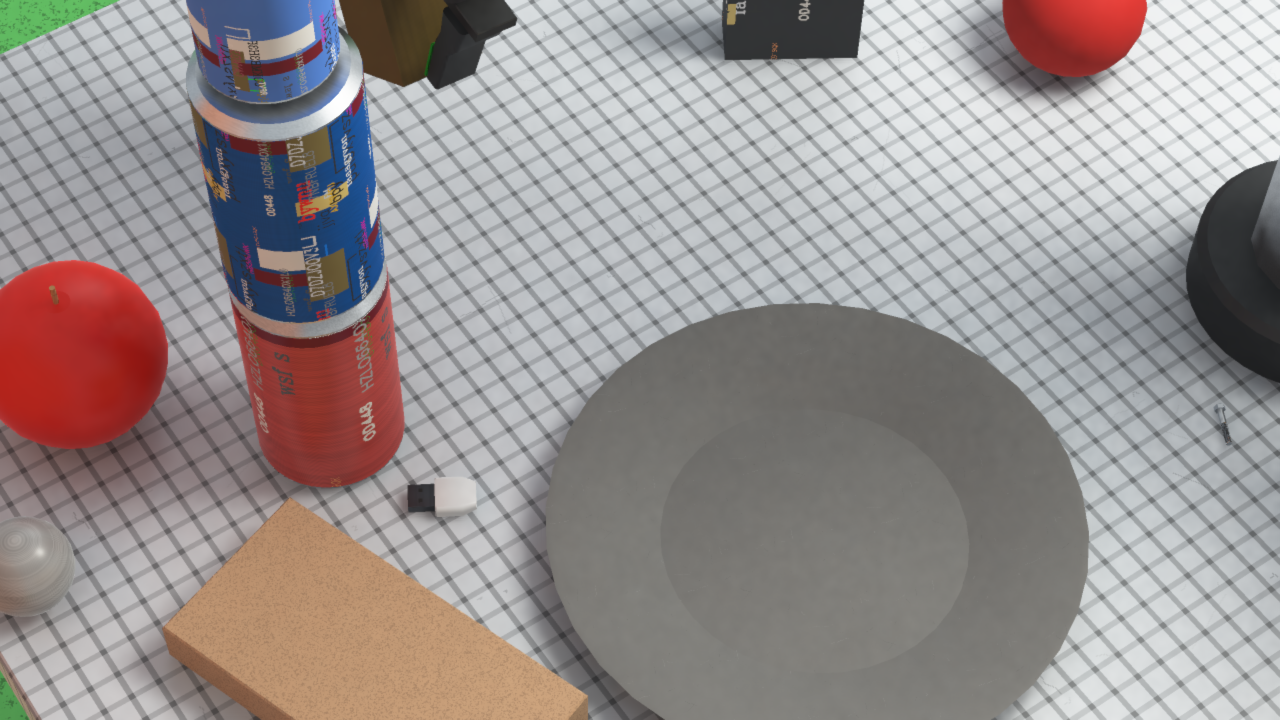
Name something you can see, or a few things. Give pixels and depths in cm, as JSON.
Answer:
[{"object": "can", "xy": [293, 193], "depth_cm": 93.8}, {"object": "bolt", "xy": [1223, 422], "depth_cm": 113.1}]

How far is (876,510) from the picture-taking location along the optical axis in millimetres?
1100

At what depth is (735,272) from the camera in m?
1.182

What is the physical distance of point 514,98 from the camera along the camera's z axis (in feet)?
4.083

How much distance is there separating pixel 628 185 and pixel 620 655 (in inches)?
10.60

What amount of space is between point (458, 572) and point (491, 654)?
6.1 cm

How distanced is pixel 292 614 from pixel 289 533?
0.131 ft

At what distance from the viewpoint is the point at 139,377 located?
1.080m

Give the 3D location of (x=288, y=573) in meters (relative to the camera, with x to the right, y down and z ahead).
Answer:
(-0.149, 0.091, 1.055)

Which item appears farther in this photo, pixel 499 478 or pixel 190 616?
pixel 499 478

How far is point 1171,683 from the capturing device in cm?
105.7

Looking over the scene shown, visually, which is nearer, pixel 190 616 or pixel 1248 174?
pixel 190 616

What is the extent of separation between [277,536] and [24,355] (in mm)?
133

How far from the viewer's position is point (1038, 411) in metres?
1.116

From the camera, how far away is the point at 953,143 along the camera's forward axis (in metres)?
1.231

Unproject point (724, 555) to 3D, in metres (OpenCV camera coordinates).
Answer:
(0.037, 0.085, 1.086)

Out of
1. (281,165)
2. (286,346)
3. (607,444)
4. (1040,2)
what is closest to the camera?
(281,165)

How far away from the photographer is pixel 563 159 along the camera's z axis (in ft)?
4.008
